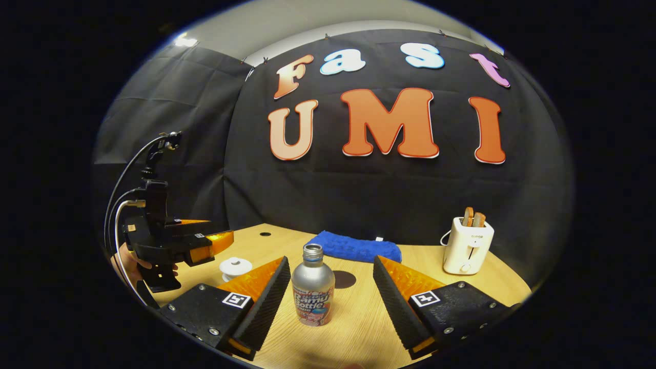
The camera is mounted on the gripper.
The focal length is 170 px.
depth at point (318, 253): 6.8 in.
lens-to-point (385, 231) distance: 21.7 in.
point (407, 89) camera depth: 17.7 in.
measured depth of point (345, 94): 21.9 in.
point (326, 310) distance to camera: 6.9 in.
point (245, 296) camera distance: 2.6 in.
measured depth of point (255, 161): 30.7 in.
